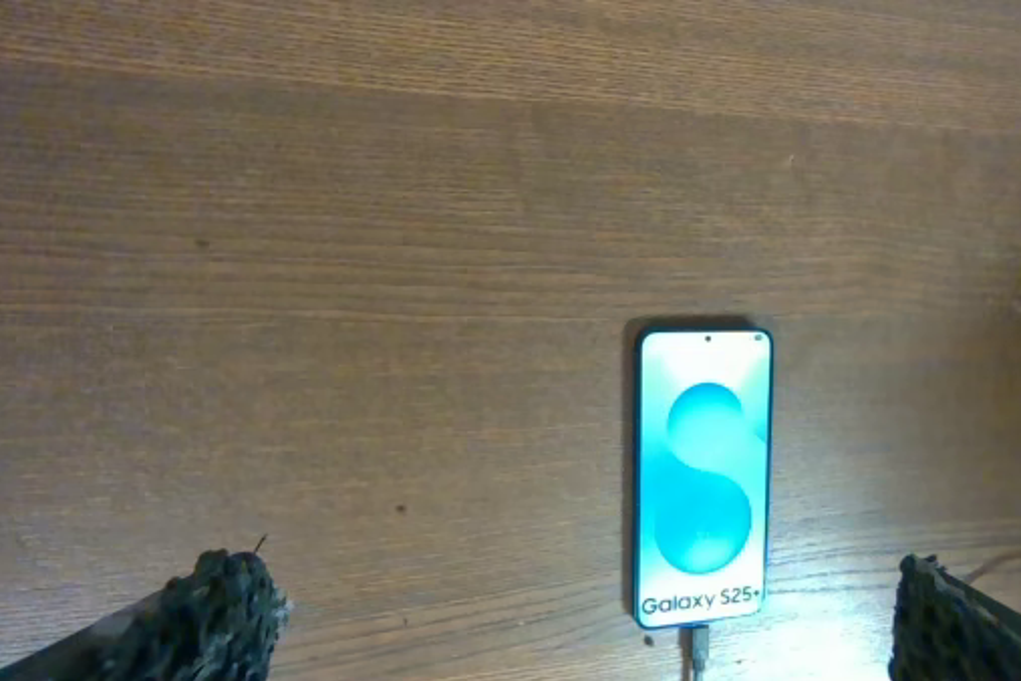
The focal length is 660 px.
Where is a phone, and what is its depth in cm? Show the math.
Position in the image: (705, 369)
Edges: (699, 620), (705, 330)
Apparent size = √((705 − 699)² + (620 − 330)²) = 290 px
Actual size ≈ 15.5 cm
Depth = focal length × actual size / apparent size = 660 × 15.5 / 290 = 35.3 cm
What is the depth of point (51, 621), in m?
0.273
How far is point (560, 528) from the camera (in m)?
0.333
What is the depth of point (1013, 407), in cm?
41.0
